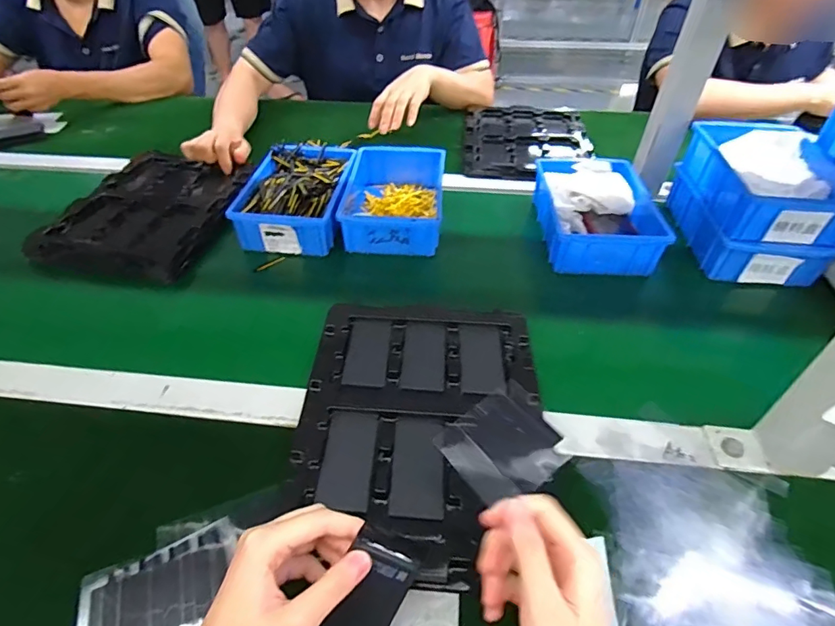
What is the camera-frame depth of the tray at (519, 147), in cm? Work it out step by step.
Edge pixels: (462, 146), (593, 146)
Real size across the line of sight: about 23.7 cm
Apparent size = 593 - 462 = 131 px
Focal length: about 480 px
Depth = focal length * real size / apparent size = 480 * 23.7 / 131 = 86.8 cm
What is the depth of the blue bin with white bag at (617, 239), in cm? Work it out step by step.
Edge pixels: (537, 219), (664, 219)
Real size across the line of sight: about 17.6 cm
Apparent size = 664 - 537 = 127 px
Depth = focal length * real size / apparent size = 480 * 17.6 / 127 = 66.5 cm
